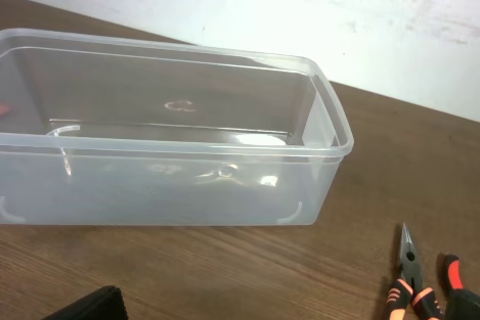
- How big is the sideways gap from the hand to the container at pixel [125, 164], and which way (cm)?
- Left by 11.4 centimeters.
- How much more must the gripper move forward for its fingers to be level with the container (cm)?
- About 14.7 centimeters.
